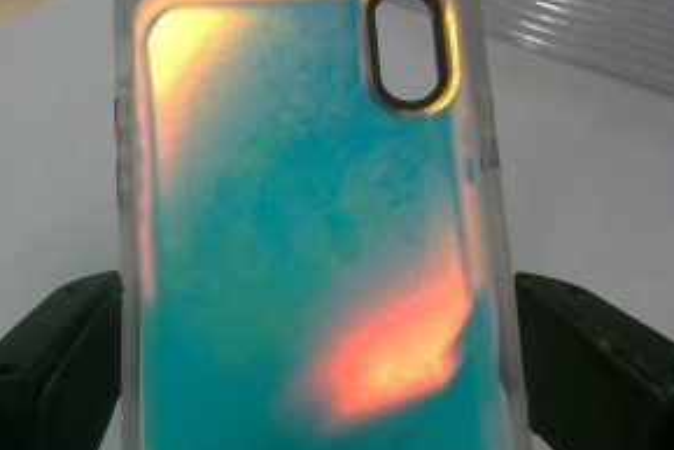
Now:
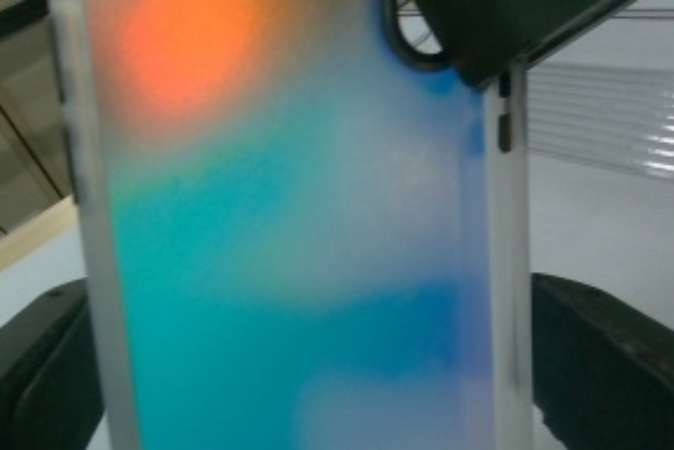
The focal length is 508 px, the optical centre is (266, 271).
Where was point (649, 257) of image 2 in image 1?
[519, 117]
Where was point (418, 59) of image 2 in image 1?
moved
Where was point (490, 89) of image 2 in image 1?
moved
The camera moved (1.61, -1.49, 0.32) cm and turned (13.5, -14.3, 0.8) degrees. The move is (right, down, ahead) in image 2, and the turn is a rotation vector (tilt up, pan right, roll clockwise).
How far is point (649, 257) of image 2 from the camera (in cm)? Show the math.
Match in image 1: (519, 117)
Lens distortion: small
Without the rotation = (519, 117) rotated by (-13.5, 14.3, -0.8) degrees = (684, 222)
Parallax in x = 684 − 649 = 35 px
Pixels from centre = 684 − 266 = 418 px
Depth = (focal length × move right − pixels from centre × move ahead) / parallax = (508 × 1.61 − 418 × 0.32) / 35 = (817.88 − 133.76) / 35 = 684.12 / 35 = 19.5 cm
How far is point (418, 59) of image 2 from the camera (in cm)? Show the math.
Match in image 1: it moved, so can't triangulate
Estimated depth ≈ 7.6 cm
